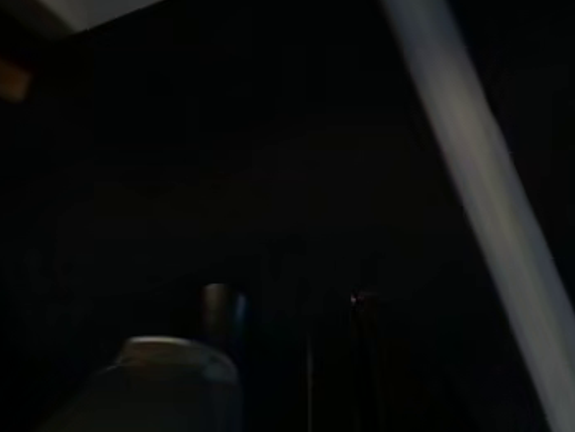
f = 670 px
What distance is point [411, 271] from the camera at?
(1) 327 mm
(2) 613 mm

(2)

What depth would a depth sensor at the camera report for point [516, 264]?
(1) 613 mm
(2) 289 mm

(1)

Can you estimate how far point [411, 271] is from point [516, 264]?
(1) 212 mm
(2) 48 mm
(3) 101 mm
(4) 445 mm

(3)

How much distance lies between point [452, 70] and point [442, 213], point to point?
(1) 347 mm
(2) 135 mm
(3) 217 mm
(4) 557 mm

(2)

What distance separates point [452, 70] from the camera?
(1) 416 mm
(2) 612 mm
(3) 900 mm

(2)

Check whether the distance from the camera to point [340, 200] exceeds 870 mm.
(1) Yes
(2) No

(2)

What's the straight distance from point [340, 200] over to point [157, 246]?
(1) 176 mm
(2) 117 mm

(1)

